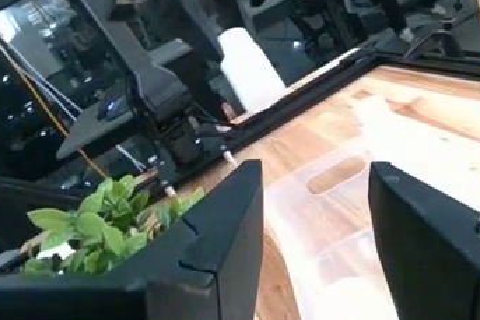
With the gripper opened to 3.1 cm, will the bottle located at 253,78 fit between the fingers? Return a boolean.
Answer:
false
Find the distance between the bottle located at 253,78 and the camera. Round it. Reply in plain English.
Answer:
The distance from the camera to the bottle located at 253,78 is 39 cm.
